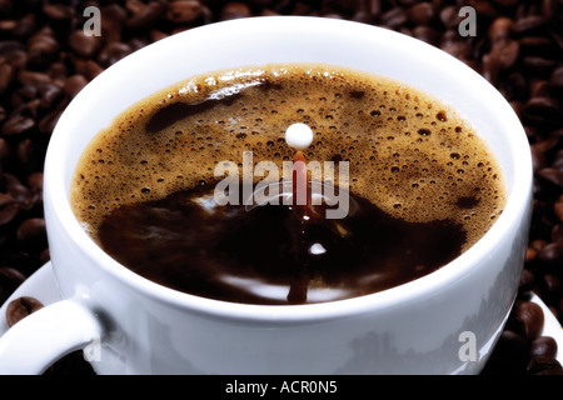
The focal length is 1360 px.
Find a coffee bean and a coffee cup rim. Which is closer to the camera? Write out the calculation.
Coffee bean: pixel (527, 320), depth ≈ 31.3 cm
Coffee cup rim: pixel (307, 309), depth ≈ 22.2 cm
Depths: 22.2 < 31.3
Closer to the camera: coffee cup rim
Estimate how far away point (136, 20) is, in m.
0.40
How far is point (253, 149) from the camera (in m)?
0.28
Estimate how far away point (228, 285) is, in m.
0.24
